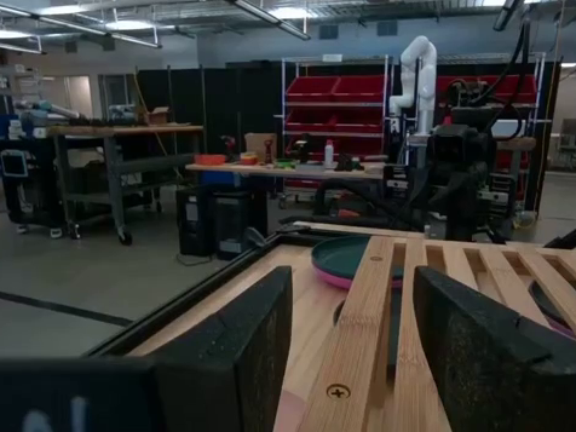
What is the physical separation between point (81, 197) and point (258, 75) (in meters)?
2.35

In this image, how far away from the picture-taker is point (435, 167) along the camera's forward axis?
53.4 cm

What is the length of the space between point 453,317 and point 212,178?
140.18 inches

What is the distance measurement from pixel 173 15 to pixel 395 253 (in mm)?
6415

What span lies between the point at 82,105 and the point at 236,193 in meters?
3.86

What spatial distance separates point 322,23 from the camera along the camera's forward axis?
5542 millimetres

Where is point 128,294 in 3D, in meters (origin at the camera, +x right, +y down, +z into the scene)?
(-1.095, 0.547, 2.821)

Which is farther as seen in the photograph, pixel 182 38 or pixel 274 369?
pixel 182 38

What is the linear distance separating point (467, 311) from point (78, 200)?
4.23 metres

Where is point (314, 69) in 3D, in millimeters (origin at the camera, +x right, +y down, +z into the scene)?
(320, -1739, 4651)

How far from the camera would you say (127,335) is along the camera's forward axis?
0.47 meters

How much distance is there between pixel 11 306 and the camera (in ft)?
8.72

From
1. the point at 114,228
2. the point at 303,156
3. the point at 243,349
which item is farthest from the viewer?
the point at 114,228

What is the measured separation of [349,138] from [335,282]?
3.29 meters

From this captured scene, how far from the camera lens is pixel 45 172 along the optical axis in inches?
156.38

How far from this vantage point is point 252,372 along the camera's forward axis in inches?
2.59

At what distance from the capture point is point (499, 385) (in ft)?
0.20

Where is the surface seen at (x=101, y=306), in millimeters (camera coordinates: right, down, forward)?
(-1197, 586, 2632)

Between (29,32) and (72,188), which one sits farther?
(29,32)

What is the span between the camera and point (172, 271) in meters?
3.21

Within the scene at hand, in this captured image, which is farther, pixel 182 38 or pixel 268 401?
pixel 182 38

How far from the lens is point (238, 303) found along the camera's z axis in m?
0.08

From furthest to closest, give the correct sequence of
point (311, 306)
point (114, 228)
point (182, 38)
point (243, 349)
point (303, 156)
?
point (182, 38), point (114, 228), point (303, 156), point (311, 306), point (243, 349)
